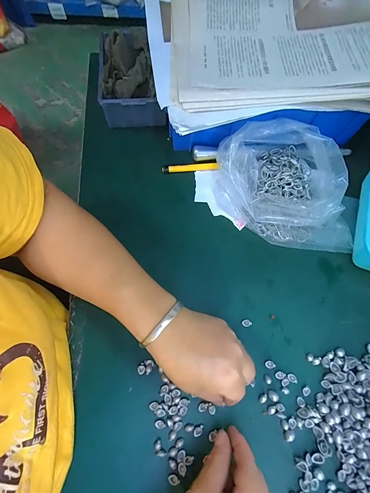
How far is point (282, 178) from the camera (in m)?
0.302
